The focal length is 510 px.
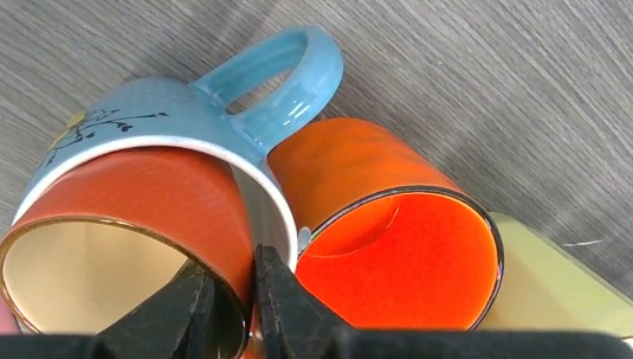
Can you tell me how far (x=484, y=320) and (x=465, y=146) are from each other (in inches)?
3.75

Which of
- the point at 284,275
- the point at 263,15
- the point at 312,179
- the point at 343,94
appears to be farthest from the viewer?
the point at 343,94

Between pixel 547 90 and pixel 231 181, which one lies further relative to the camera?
pixel 547 90

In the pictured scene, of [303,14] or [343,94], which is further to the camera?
[343,94]

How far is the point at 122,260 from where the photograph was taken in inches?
5.46

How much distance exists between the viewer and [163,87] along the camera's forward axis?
0.17 meters

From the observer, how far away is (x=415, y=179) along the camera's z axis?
0.591 ft

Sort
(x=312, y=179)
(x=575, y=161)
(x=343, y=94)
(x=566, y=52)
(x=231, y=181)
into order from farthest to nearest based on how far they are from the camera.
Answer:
(x=575, y=161) > (x=566, y=52) > (x=343, y=94) > (x=312, y=179) > (x=231, y=181)

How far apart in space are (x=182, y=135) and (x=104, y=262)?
4.4 cm

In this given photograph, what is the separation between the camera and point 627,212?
326 millimetres

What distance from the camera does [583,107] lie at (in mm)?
284

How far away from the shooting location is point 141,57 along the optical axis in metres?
0.21

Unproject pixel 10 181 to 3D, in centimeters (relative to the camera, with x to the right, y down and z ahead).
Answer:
(-14.3, 0.1, 22.1)

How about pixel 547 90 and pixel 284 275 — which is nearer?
pixel 284 275

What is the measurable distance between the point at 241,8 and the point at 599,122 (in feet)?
0.65

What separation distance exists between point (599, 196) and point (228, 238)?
264mm

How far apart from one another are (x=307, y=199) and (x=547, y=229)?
0.19 meters

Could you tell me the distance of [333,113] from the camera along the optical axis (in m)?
0.25

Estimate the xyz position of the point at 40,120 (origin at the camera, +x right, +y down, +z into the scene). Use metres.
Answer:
(-0.122, -0.027, 0.213)

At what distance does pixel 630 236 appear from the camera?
0.34 meters

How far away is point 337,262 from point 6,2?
194 millimetres

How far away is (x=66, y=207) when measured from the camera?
4.09 inches

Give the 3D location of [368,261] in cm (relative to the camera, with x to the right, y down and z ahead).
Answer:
(2.6, 4.2, 26.6)
